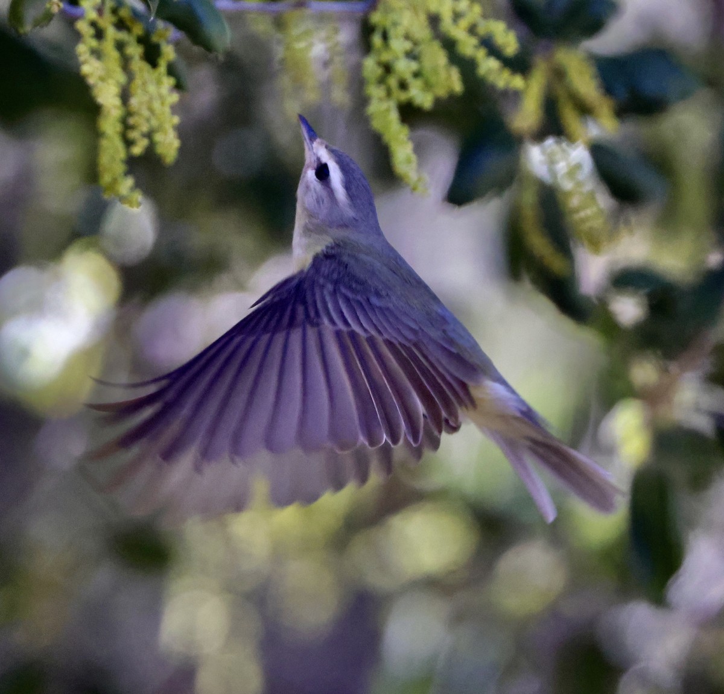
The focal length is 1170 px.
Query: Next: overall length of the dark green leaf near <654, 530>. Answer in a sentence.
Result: I'd say 3.4 cm.
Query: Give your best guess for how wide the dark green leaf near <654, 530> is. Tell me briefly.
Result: Around 1.3 cm across.
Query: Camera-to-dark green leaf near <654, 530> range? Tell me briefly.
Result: Looks like 29.6 cm.
